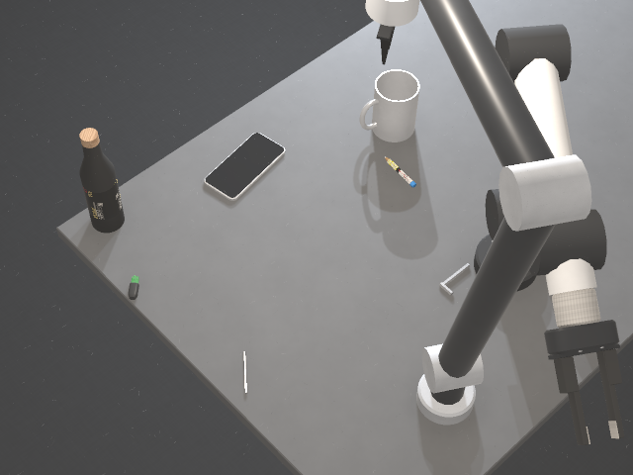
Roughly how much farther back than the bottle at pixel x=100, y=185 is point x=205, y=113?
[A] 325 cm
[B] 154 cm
[B] 154 cm
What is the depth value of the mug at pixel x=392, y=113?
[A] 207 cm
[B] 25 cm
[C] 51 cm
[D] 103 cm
[A] 207 cm
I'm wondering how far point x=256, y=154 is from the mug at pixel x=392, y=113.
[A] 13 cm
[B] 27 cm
[B] 27 cm
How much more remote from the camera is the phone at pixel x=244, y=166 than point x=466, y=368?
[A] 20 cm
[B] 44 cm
[B] 44 cm
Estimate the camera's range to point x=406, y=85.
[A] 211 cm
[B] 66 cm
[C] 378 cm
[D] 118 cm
[A] 211 cm
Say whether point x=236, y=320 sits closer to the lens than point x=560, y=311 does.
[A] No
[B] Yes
[A] No
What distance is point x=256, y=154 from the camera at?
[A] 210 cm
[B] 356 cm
[A] 210 cm
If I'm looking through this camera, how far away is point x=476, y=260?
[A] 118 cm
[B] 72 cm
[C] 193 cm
[C] 193 cm
